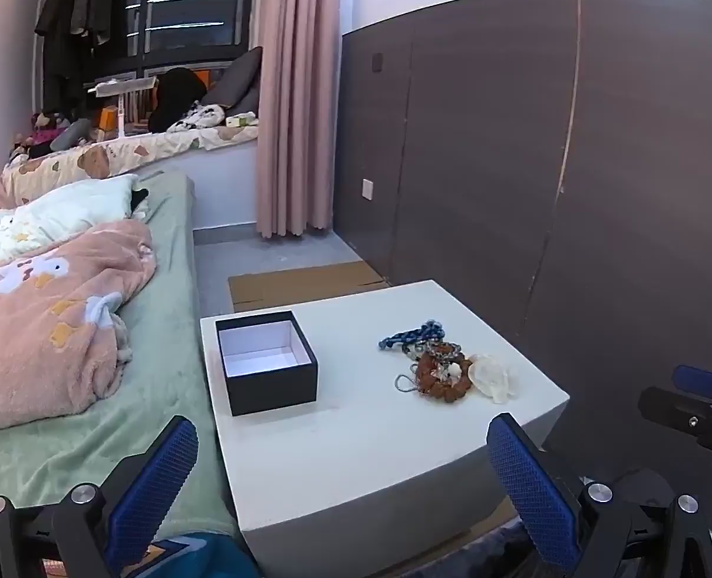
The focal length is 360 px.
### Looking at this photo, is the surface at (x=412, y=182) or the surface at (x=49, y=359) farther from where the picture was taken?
The surface at (x=412, y=182) is deeper.

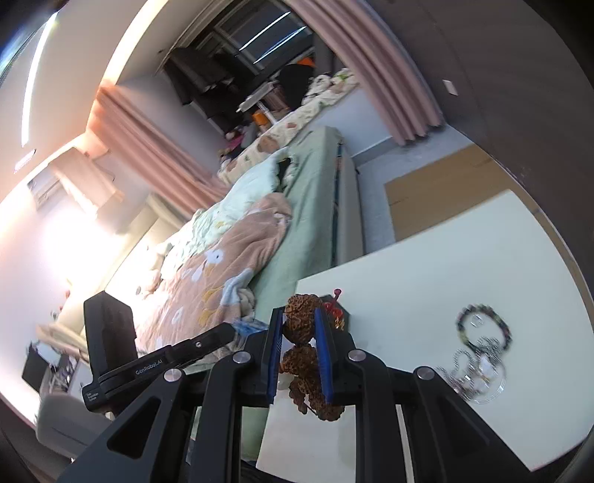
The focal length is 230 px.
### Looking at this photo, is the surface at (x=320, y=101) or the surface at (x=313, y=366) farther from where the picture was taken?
The surface at (x=320, y=101) is deeper.

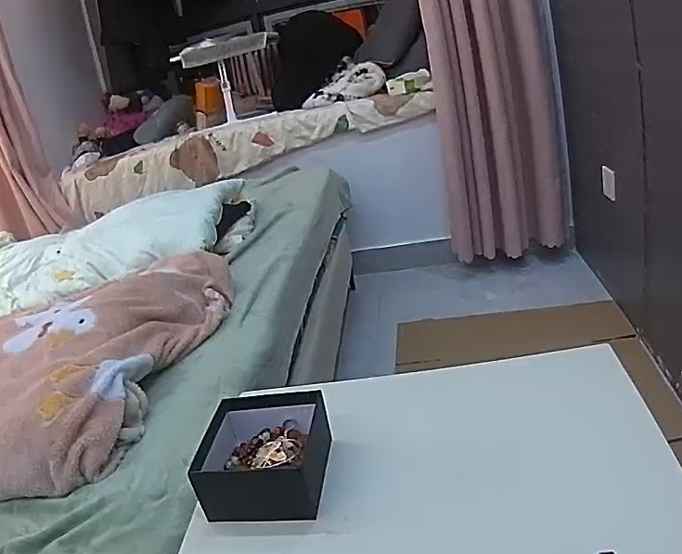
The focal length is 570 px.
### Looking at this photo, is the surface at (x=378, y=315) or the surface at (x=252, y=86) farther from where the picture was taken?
The surface at (x=252, y=86) is deeper.

